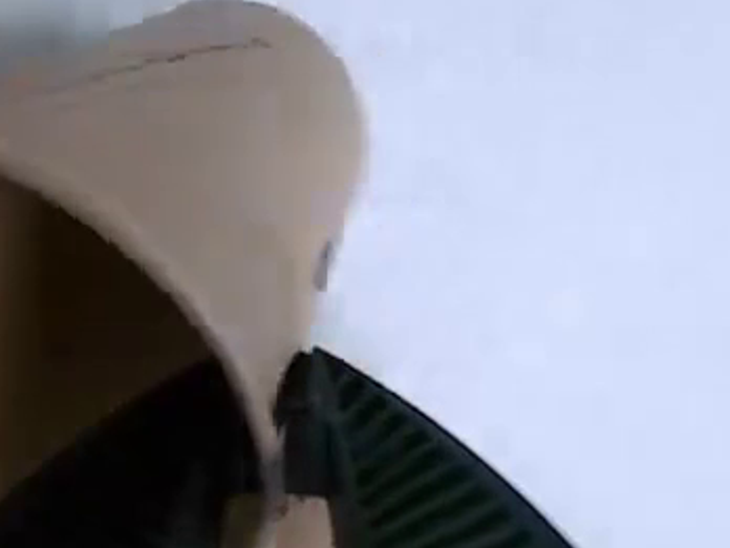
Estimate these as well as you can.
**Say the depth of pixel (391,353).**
223 millimetres.

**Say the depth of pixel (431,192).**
223 millimetres.

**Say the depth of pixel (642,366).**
265 millimetres.

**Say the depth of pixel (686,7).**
256 millimetres.

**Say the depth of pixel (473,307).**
234 millimetres.

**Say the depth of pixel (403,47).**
214 millimetres.

